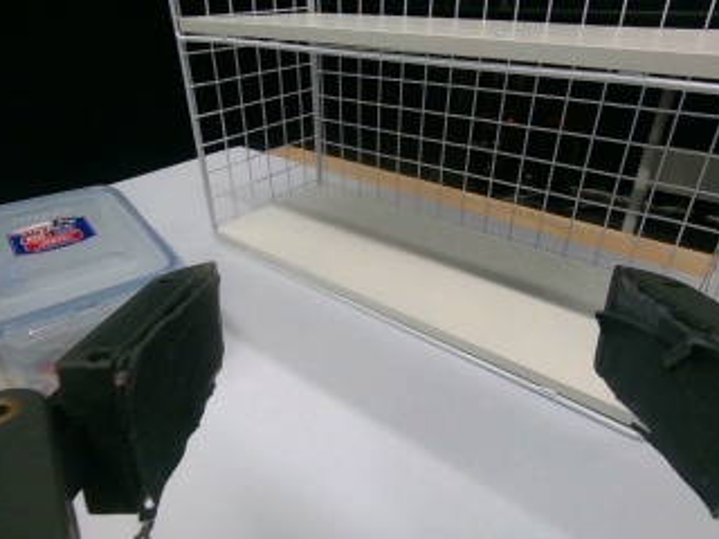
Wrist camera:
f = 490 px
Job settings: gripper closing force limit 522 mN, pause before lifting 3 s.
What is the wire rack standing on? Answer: The wire rack is standing on a white table surface.
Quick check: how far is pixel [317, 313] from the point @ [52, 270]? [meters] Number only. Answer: 0.181
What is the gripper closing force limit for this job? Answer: The gripper closing force limit is 522 mN.
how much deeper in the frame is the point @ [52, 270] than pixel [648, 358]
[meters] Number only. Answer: 0.228
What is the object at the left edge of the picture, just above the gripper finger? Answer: It is a clear plastic food container with a lid.
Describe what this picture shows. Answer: Two dark gripper fingers reach toward an empty white wire rack on a white surface, with a clear lidded plastic container off to the left.
